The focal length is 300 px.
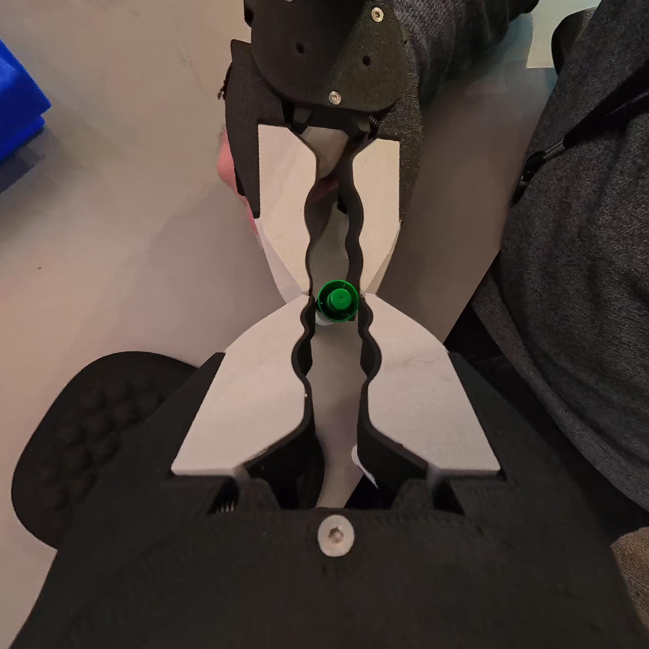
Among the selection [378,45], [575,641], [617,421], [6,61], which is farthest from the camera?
[617,421]

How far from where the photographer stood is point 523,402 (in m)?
0.299

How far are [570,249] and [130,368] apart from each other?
1.056 ft

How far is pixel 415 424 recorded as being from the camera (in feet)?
0.230

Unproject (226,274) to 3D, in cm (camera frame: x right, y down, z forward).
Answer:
(-7.6, -3.9, 24.2)

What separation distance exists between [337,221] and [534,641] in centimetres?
25.9

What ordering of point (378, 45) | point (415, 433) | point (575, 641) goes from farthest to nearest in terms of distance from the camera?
1. point (378, 45)
2. point (415, 433)
3. point (575, 641)

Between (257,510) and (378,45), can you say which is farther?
(378,45)

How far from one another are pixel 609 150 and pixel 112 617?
0.324m

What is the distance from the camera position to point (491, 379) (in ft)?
1.016

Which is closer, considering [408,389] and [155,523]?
[155,523]

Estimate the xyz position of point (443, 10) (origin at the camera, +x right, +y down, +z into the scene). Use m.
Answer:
(0.087, -0.228, 0.218)

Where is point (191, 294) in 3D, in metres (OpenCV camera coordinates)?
(-0.100, -0.022, 0.235)

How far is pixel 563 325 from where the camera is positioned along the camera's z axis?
0.795 ft

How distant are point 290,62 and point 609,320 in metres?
0.257

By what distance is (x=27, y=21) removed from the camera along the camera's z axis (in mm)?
241

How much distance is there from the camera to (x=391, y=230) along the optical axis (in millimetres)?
157

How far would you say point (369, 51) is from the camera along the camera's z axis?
0.140 m

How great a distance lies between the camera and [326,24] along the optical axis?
0.135m

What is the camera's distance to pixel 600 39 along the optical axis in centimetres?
21.7

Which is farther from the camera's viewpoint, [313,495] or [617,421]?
[617,421]

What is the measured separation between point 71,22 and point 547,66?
0.453 m

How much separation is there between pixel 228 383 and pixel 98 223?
0.730ft
